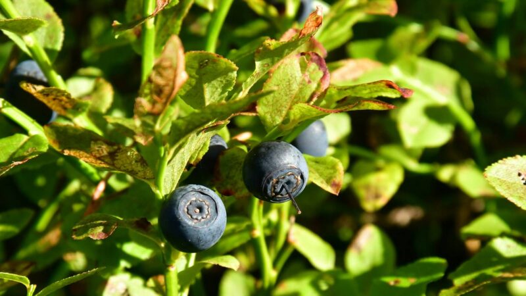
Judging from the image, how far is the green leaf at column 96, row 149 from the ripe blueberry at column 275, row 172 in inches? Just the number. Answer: 0.8
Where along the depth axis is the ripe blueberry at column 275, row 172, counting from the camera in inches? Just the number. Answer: 4.4
